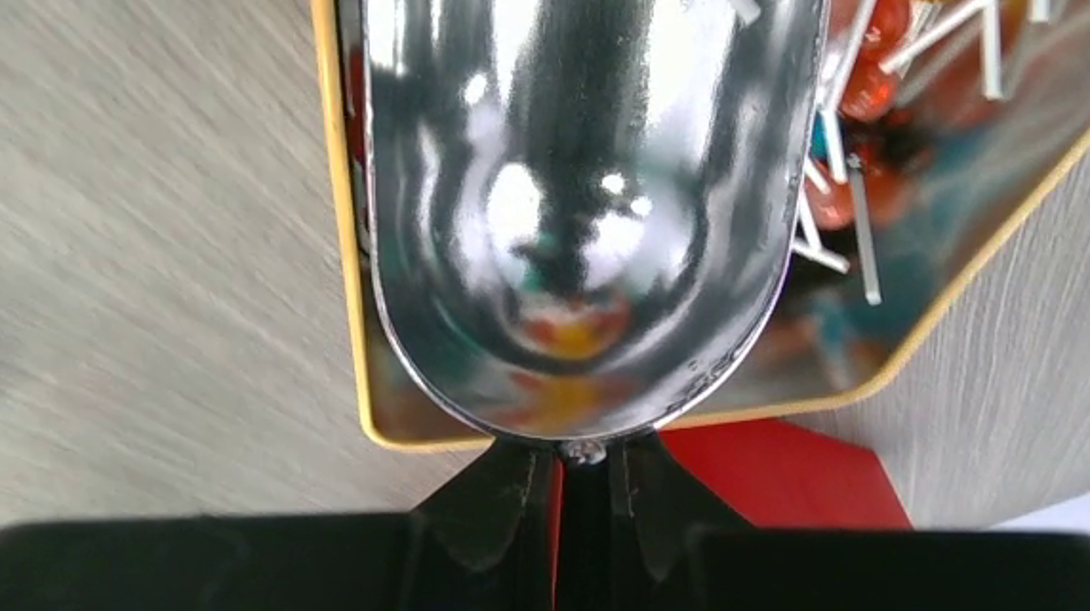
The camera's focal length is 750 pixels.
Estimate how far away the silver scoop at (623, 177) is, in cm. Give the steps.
Actual span ≈ 6.4 cm
Edges: (369, 145), (794, 199)
Span in pixels = √((794 - 369)² + (199 - 145)²) = 428 px
Distance = focal length · actual span / span in pixels = 750 · 6.4 / 428 = 11.2 cm
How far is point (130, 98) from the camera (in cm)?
12.7
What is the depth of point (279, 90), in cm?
13.3
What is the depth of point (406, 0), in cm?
9.7
